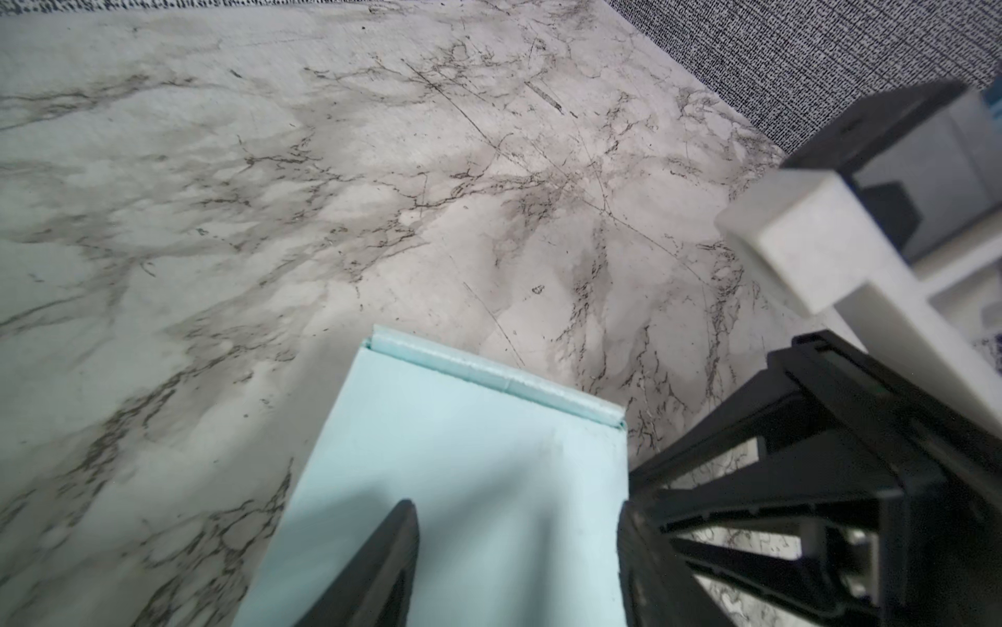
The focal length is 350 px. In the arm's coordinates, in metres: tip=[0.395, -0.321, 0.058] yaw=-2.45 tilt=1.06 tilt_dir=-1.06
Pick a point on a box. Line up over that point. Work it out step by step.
Box: pixel (476, 472)
Going straight down, the gripper lands at: (499, 528)
Error right in the picture ≈ -0.008 m
Error up in the picture ≈ 0.014 m
Picture right, in the arm's axes = (cos(yaw), sin(yaw)) = (cos(-2.45), sin(-2.45)) = (-0.770, -0.638)
Picture up, in the arm's axes = (-sin(yaw), cos(yaw)) = (0.638, -0.770)
Move = error right * picture right + error up * picture up = -0.008 * (-0.770, -0.638) + 0.014 * (0.638, -0.770) = (0.015, -0.006) m
Goal = tip + move = (0.395, -0.321) + (0.015, -0.006) = (0.410, -0.327) m
Length of the move = sqrt(0.015^2 + (-0.006)^2) = 0.016 m
Lined up before the move (within 0.02 m)? 0.016 < 0.02, so yes
